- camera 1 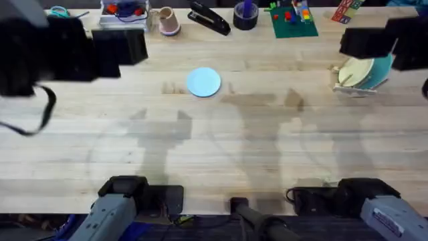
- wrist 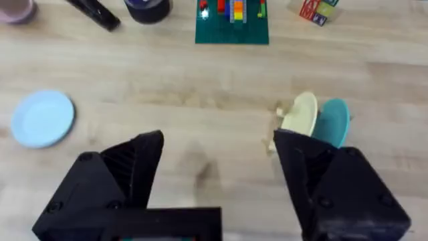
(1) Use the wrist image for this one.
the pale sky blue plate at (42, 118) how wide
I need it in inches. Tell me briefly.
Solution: Maybe 4.9 inches.
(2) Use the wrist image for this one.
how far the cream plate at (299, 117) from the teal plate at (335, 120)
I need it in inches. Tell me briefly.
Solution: 2.2 inches
